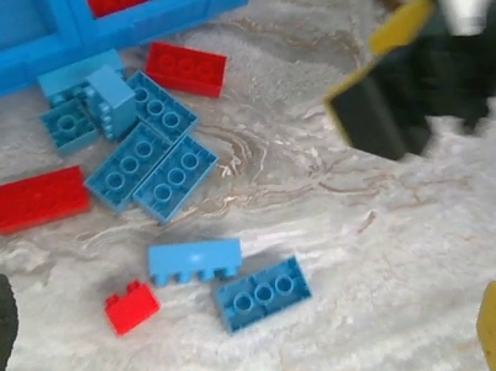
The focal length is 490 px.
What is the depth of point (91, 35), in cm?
35.8
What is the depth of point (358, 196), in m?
0.403
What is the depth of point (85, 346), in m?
0.323
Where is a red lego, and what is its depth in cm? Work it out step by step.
Pixel: (30, 202)
Edges: (32, 177), (45, 222)
Size in pixels = √((45 − 32)² + (222 − 177)²) = 47 px
Actual size ≈ 3.3 cm
Distance from the camera = focal length × actual size ÷ size in pixels = 490 × 3.3 ÷ 47 = 34.4 cm
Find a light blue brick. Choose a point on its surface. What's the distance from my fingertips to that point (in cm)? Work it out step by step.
Where the fingertips would meet: at (242, 308), depth ≈ 9.3 cm
Light blue brick: at (260, 295), depth ≈ 34.1 cm
Forward = object depth − fingertip depth = 34.1 − 9.3 = 24.8 cm
Right of the fingertips ≈ 1.7 cm
Down from the fingertips ≈ 8.4 cm
Total distance = √(forward² + right² + down²) = √(24.8² + 1.7² + 8.4²) = 26.2 cm
